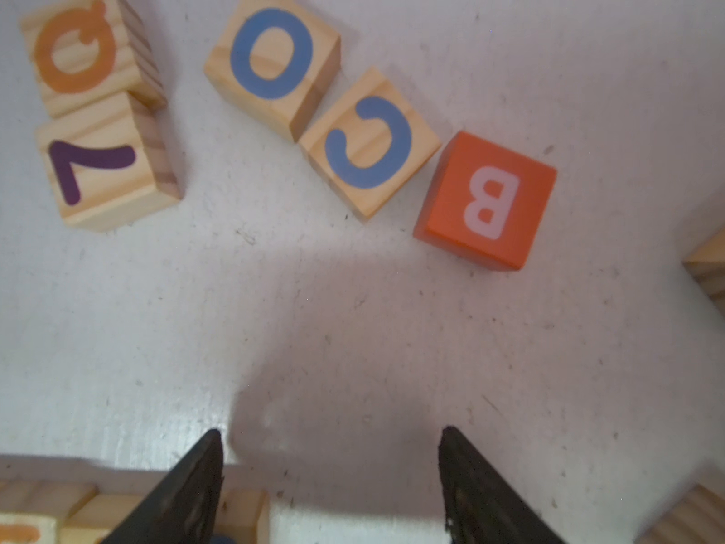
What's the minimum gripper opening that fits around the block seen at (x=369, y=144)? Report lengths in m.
0.032 meters
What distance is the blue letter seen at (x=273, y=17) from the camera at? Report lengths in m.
0.090 meters
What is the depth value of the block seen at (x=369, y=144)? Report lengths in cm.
8.9 centimeters
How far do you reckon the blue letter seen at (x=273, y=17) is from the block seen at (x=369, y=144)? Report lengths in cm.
4.5 centimeters
